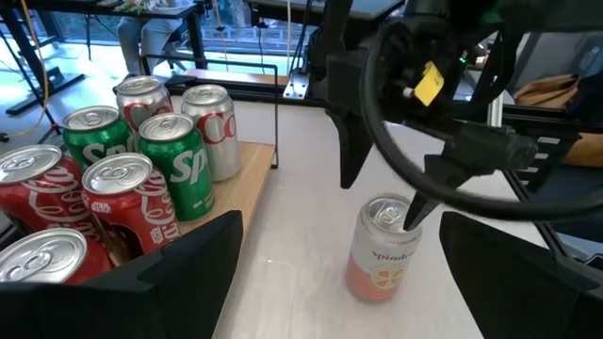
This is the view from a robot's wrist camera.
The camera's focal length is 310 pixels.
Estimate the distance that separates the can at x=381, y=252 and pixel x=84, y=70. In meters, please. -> 3.794
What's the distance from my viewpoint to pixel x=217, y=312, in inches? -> 3.4
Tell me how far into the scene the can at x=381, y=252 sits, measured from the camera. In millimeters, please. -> 294
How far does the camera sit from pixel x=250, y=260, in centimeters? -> 39.4
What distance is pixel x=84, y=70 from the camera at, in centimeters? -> 308.1
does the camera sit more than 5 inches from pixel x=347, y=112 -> yes
